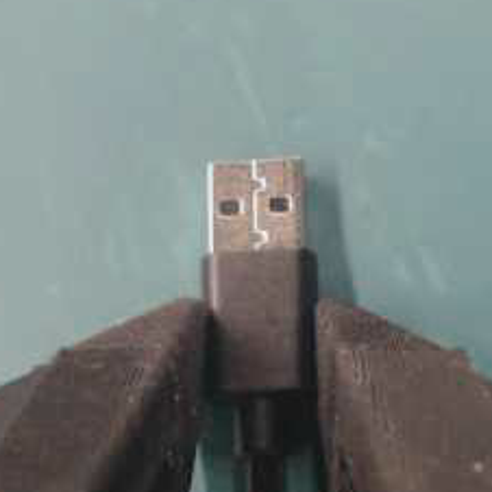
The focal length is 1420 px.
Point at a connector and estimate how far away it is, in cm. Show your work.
Position in the image: (262, 266)
Opposite edges: (252, 162), (267, 392)
Apparent size = sqrt((267 - 252)^2 + (392 - 162)^2) = 230 px
True size ≈ 2.4 cm
Distance from the camera = focal length * true size / apparent size = 1420 * 2.4 / 230 = 14.8 cm
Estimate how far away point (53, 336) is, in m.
0.152
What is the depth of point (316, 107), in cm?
15.2
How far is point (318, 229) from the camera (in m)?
0.151
